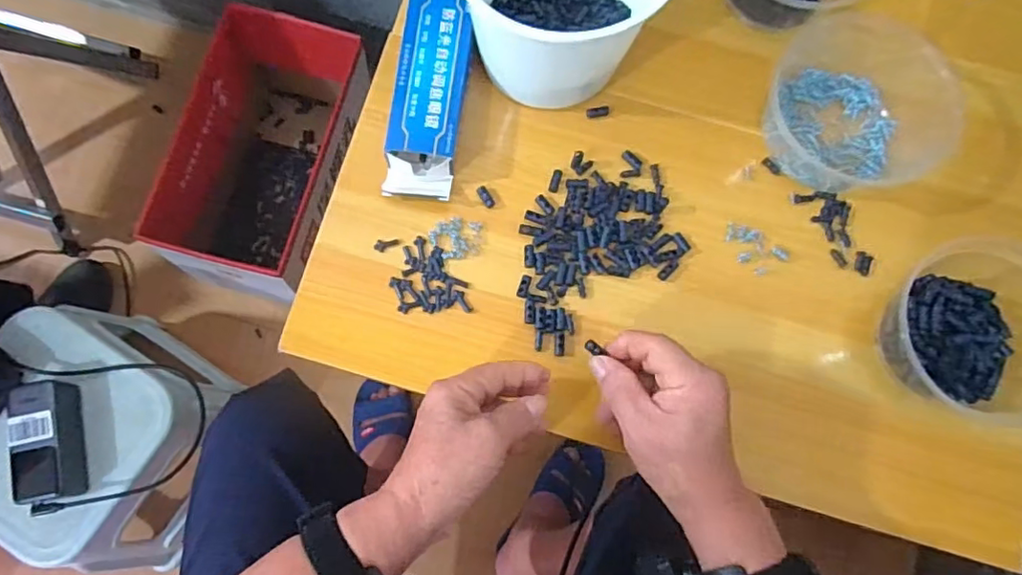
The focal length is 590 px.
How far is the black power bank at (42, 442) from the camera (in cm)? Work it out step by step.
Endpoints: (38, 380), (50, 501)
Real size ≈ 13.8 cm
Size in the image = √((50 − 38)² + (501 − 380)²) = 122 px
Distance from the camera = focal length × real size ÷ size in the image = 590 × 13.8 ÷ 122 = 66.7 cm
